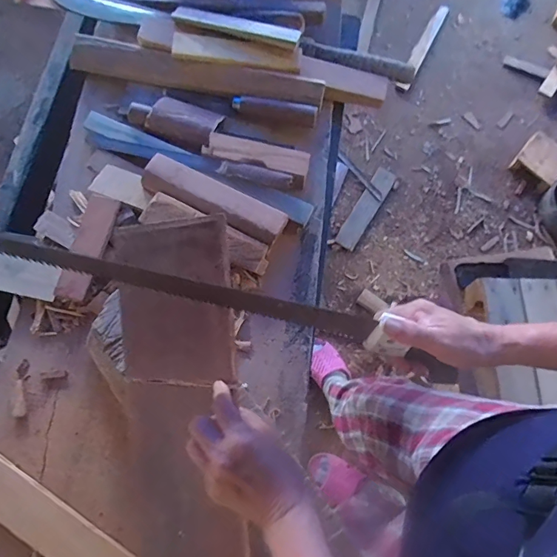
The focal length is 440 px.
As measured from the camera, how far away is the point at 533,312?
792mm

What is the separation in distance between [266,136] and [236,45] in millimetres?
151

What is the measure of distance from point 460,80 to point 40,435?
5.775 feet

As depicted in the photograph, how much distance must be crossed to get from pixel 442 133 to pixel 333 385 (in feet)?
3.272

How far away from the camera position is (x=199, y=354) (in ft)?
1.518

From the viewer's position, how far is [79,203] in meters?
0.663

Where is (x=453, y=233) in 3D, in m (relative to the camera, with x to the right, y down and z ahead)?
(0.572, -0.148, 1.426)

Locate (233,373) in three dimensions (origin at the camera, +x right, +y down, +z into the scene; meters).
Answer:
(-0.046, 0.097, 0.447)

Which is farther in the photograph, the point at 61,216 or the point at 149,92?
the point at 149,92

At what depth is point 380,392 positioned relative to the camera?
80.8 cm

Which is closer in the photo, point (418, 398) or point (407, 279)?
point (418, 398)

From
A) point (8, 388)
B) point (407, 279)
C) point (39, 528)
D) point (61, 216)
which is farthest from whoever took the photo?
point (407, 279)

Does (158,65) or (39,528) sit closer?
(39,528)

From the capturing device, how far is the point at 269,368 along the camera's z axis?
602 millimetres

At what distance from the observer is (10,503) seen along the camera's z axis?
0.529m

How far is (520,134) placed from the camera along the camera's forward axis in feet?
5.016

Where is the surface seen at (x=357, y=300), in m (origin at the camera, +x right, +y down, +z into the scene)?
(0.241, 0.067, 1.326)

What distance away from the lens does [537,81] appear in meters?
1.627

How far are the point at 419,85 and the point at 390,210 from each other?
0.533 metres

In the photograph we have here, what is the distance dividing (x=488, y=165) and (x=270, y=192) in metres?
1.170

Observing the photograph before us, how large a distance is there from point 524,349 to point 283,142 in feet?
1.579

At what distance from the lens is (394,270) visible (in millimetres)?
1377

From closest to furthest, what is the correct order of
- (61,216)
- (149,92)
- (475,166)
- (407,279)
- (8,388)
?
(8,388)
(61,216)
(149,92)
(407,279)
(475,166)
